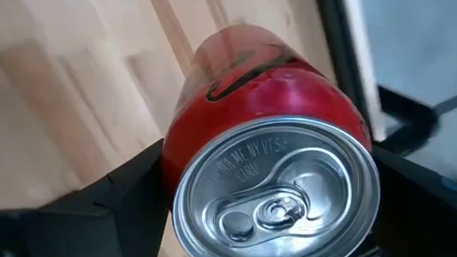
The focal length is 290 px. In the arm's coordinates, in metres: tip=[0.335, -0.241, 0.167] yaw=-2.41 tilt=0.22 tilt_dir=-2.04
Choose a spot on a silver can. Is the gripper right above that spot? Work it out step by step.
Silver can: at (277, 202)
Spot straight below the gripper: (269, 149)
Gap right in the image ≈ -0.009 m, ignoring height (the point only appears right of the landing spot because of the viewpoint)
Gap up in the image ≈ 0.002 m
Image right, in the arm's axes = (cos(yaw), sin(yaw)) = (cos(-2.41), sin(-2.41)) = (-0.744, -0.668)
Image up, in the arm's axes = (-sin(yaw), cos(yaw)) = (0.668, -0.744)
Move = gap right × image right + gap up × image up = -0.009 × (-0.744, -0.668) + 0.002 × (0.668, -0.744) = (0.008, 0.005) m
Target = tip + move = (0.335, -0.241) + (0.008, 0.005) = (0.343, -0.236) m
Length of the move = √(0.008² + 0.005²) = 0.009 m
Lined up (within 0.02 m)? 0.009 < 0.02, so yes
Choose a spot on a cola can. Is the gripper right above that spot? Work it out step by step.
Cola can: at (270, 178)
Spot straight below the gripper: (269, 149)
Gap right in the image ≈ -0.010 m
Gap up in the image ≈ 0.009 m, ignoring height (the point only appears below the landing spot because of the viewpoint)
Image right, in the arm's axes = (cos(yaw), sin(yaw)) = (cos(-2.41), sin(-2.41)) = (-0.744, -0.668)
Image up, in the arm's axes = (-sin(yaw), cos(yaw)) = (0.668, -0.744)
Move = gap right × image right + gap up × image up = -0.010 × (-0.744, -0.668) + 0.009 × (0.668, -0.744) = (0.013, 0.000) m
Target = tip + move = (0.335, -0.241) + (0.013, 0.000) = (0.348, -0.241) m
Length of the move = √(0.013² + 0.000²) = 0.013 m
Lined up (within 0.02 m)? 0.013 < 0.02, so yes
